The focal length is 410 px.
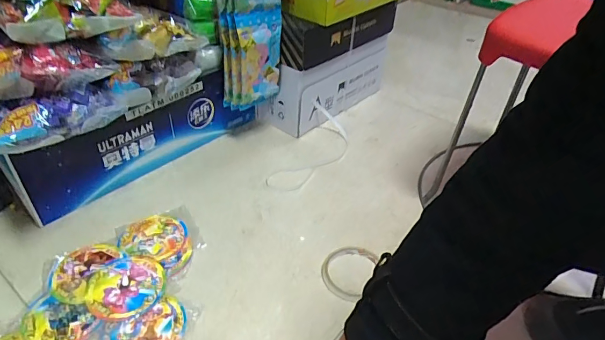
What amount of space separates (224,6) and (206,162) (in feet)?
0.923

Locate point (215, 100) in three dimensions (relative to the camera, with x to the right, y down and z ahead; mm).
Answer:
(-165, -133, 786)

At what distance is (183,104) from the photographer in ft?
2.425

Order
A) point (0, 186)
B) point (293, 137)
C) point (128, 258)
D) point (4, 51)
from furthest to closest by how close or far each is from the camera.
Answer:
point (293, 137) > point (0, 186) > point (128, 258) > point (4, 51)

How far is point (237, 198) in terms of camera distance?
0.703 metres

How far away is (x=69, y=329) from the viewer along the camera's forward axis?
0.493 metres

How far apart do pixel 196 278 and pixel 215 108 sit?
35.6 cm

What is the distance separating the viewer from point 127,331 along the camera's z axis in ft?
1.628

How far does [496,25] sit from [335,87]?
369 millimetres

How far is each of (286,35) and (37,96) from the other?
39.3 centimetres

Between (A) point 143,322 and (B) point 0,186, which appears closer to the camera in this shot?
(A) point 143,322

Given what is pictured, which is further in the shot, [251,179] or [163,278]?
[251,179]

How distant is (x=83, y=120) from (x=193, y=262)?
0.795 ft

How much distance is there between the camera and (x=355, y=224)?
2.143 ft

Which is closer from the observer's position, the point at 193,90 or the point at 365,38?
the point at 193,90

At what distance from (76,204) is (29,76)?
0.769ft

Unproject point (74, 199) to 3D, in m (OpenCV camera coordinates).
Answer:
(-0.357, 0.046, 0.646)

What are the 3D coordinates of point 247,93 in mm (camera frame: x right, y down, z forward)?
(-103, -144, 772)

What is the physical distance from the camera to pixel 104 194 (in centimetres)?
68.3

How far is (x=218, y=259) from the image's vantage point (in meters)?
0.590

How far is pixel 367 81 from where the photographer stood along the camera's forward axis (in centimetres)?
95.1

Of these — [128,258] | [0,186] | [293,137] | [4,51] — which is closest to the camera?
[4,51]

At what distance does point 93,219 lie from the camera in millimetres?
649
